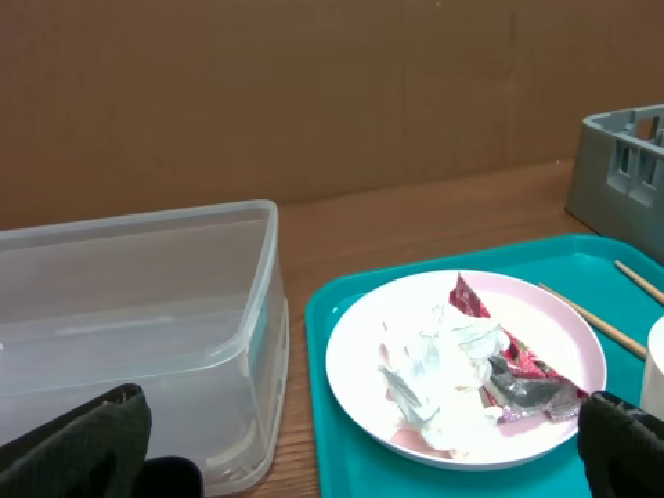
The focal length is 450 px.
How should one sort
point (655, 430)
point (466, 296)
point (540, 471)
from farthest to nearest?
point (466, 296) > point (540, 471) > point (655, 430)

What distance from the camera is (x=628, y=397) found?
0.896ft

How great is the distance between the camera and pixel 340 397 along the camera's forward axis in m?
0.293

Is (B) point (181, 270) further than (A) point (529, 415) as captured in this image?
Yes

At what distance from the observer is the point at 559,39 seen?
21.74 inches

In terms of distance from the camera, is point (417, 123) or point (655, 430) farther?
point (417, 123)

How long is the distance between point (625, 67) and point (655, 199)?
0.311 metres

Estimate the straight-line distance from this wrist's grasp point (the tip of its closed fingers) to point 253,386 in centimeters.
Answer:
15.8

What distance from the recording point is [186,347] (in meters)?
0.380

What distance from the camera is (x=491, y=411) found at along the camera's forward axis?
0.260 m

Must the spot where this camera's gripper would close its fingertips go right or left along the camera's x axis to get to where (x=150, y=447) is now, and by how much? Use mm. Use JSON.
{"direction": "left", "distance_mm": 102}

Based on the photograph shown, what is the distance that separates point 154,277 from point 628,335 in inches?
15.11

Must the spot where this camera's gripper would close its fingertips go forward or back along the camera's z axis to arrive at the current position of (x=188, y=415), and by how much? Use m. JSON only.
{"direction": "forward", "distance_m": 0.137}

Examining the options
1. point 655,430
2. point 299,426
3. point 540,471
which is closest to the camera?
point 655,430

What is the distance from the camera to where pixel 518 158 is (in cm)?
62.6

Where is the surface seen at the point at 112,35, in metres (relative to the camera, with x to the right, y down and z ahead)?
(-0.244, -0.239, 0.518)

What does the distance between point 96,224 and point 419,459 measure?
1.003 feet

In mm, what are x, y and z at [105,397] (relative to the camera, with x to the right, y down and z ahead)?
(-42, 28, 86)

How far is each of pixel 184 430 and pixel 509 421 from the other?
0.185 metres

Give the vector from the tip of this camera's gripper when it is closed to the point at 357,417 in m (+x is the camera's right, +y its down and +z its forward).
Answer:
(0.010, 0.071, 0.185)

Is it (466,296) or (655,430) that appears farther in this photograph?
(466,296)

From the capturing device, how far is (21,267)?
39.3 centimetres

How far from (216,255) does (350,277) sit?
11.8 cm

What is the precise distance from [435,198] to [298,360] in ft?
1.026

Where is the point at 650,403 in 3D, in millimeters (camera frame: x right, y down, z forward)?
(146, 71, 193)

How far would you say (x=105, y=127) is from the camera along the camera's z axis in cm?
56.7

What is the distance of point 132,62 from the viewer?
0.533m
